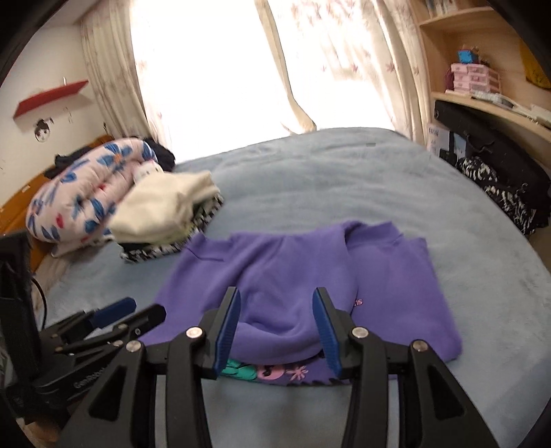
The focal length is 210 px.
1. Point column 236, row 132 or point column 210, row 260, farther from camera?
Point column 236, row 132
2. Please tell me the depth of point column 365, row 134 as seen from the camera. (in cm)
About 90.2 cm
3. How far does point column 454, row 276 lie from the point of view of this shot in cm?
About 25.6 cm
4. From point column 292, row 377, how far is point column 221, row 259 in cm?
About 27.7 cm
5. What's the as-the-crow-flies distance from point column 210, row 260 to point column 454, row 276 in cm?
About 47.2 cm
